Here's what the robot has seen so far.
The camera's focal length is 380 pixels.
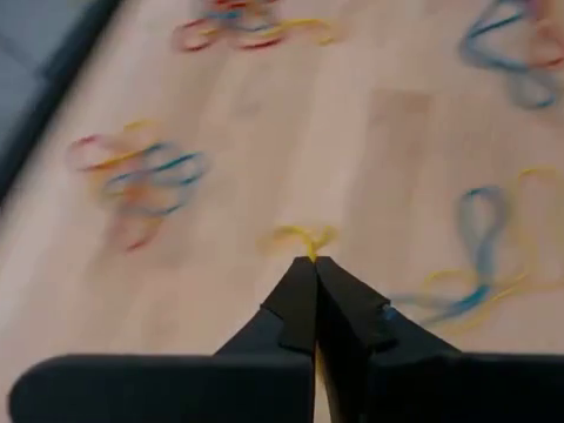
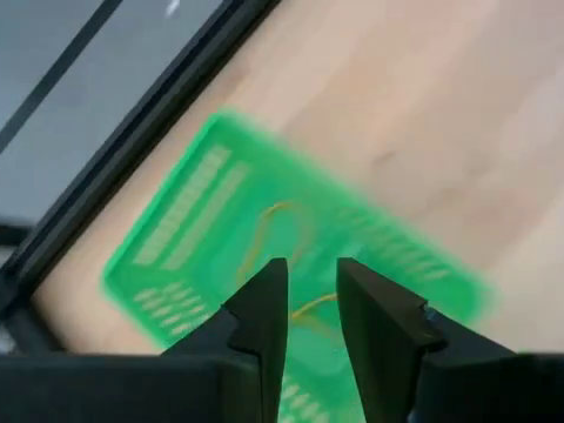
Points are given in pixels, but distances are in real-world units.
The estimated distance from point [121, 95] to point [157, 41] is 205 mm.
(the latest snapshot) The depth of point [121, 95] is 1177 mm.
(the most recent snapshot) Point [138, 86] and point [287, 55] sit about 1068 mm from each other.
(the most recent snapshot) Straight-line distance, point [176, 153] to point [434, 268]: 177 mm.
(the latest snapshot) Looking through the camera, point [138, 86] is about 1171 mm away.
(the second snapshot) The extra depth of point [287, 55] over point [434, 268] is 81 mm.
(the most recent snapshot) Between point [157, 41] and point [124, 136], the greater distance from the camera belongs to point [157, 41].
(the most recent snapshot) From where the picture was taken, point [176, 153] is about 257 mm away.
